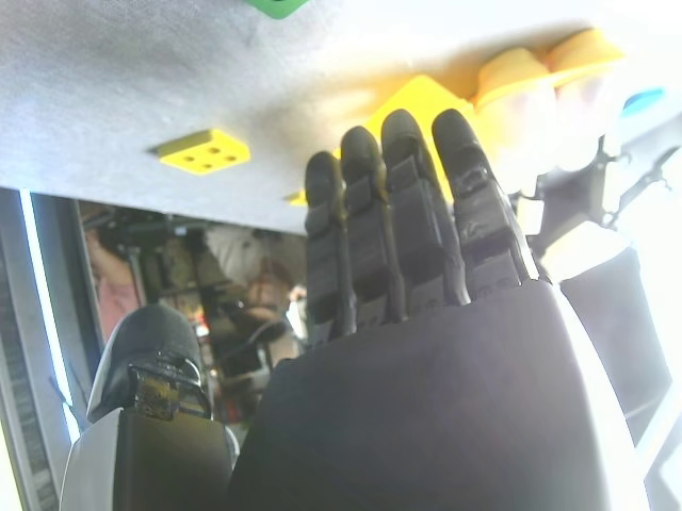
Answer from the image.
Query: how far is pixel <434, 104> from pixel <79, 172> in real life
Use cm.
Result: It comes to 20.7 centimetres.
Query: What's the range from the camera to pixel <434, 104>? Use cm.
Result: It's about 17.8 centimetres away.
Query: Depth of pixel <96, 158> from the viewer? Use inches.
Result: 7.7 inches, roughly.
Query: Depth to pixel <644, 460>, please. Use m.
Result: 0.469 metres or so.
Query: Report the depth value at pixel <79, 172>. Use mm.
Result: It's about 205 millimetres away.
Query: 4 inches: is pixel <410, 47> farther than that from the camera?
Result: yes
